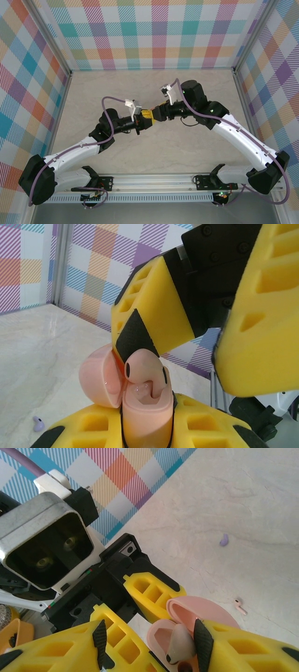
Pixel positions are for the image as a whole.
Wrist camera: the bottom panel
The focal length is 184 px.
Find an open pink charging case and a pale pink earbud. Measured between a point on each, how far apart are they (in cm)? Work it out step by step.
Open pink charging case: at (159, 634), depth ≈ 10.3 cm
Pale pink earbud: at (180, 645), depth ≈ 8.6 cm
Difference across the image ≈ 0.9 cm
Depth difference = 10.3 - 8.6 = 1.7 cm
Total distance = sqrt(difference across the image^2 + depth difference^2) = sqrt(0.9^2 + 1.7^2) = 1.9 cm
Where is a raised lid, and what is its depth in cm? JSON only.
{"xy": [205, 608], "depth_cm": 9.3}
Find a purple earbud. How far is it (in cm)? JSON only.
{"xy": [224, 540], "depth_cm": 43.0}
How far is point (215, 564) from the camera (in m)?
0.42
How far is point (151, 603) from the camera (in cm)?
11.8
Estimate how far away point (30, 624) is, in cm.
69.5
